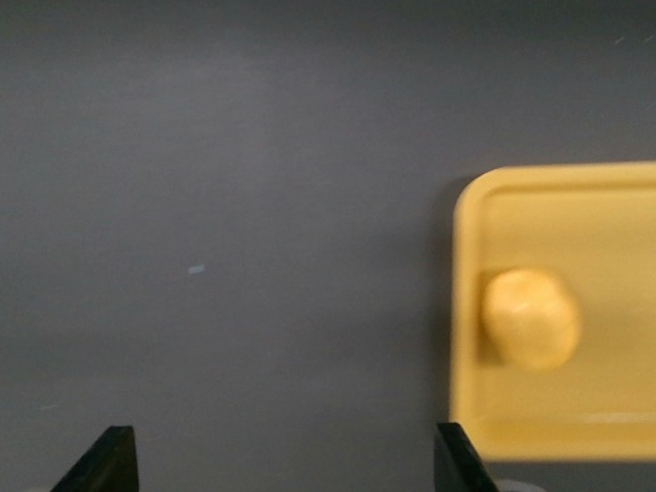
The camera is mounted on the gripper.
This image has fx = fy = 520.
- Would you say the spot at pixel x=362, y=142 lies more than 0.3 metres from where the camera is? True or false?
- true
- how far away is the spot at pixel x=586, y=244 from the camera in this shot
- 0.454 metres
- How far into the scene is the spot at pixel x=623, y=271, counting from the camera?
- 0.457 metres
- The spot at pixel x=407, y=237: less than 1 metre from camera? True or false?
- true
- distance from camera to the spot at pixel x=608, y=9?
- 0.422 metres
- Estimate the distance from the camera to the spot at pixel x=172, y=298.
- 0.486 metres
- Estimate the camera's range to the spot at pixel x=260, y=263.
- 0.476 metres
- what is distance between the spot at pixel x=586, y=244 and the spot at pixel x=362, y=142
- 0.215 metres
